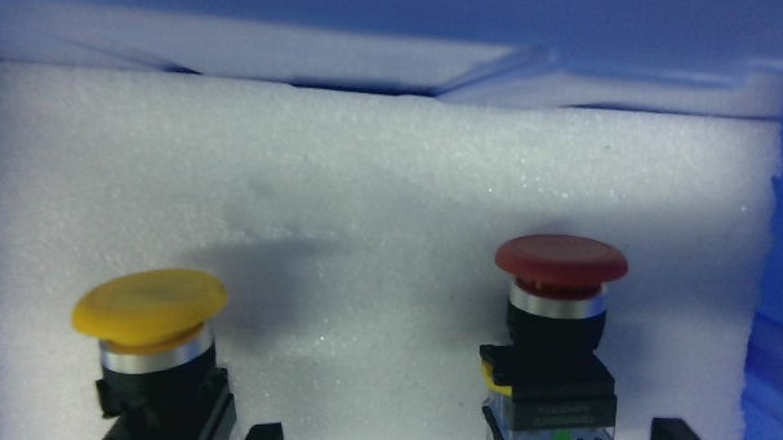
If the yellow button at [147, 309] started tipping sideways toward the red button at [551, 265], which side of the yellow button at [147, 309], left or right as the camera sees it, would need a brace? right
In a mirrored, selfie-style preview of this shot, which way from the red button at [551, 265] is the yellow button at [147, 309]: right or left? right
